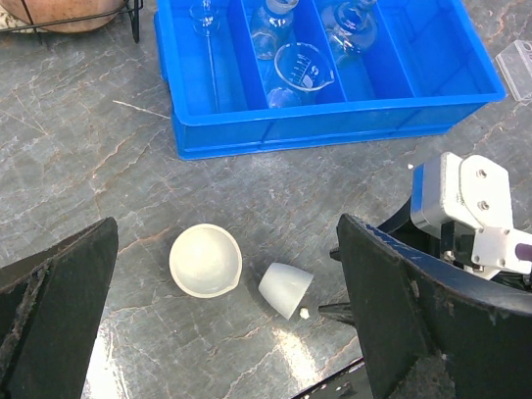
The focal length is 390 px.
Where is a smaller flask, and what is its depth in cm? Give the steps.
Pixel: (272, 19)
Edge pixels: (253, 14), (291, 27)
Span in the image = √((291 − 253)² + (27 − 14)²) = 40 px
Physical span ≈ 4.3 cm
Depth = focal length × physical span ÷ span in the image = 390 × 4.3 ÷ 40 = 41.9 cm
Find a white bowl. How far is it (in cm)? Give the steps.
Pixel: (205, 255)
Edge pixels: (205, 224), (205, 297)
Span in the image = 297 − 224 = 73 px
Physical span ≈ 6.5 cm
Depth = focal length × physical span ÷ span in the image = 390 × 6.5 ÷ 73 = 34.7 cm
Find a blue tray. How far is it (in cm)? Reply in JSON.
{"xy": [425, 75], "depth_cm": 48.6}
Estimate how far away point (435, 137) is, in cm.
46.7
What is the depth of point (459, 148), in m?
0.468
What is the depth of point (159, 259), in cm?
35.7
